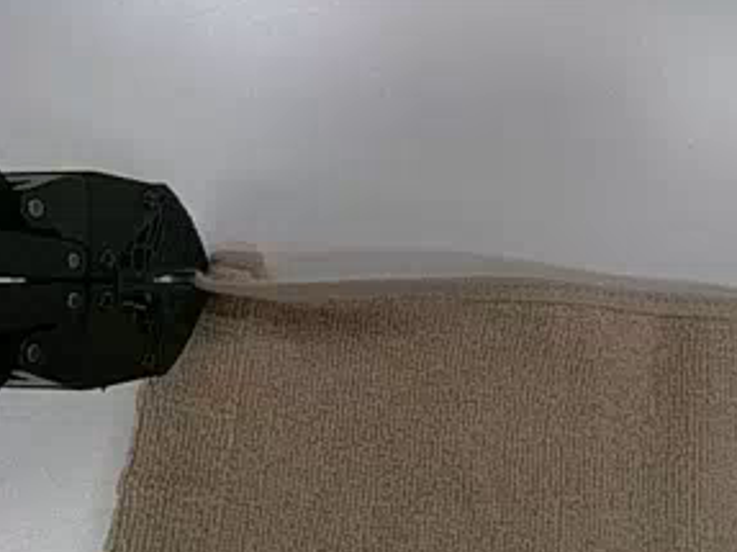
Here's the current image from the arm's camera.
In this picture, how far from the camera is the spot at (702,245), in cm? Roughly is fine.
21

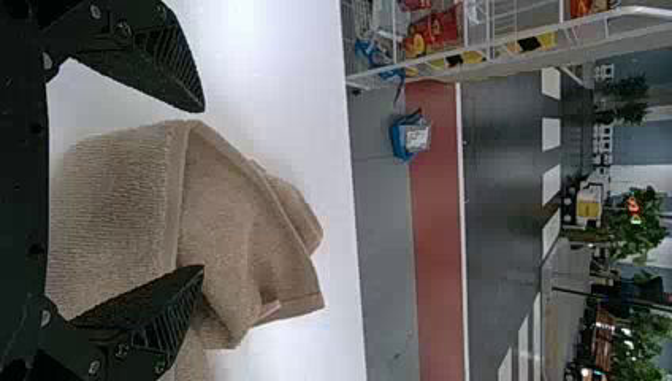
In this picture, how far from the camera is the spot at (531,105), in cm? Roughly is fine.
491

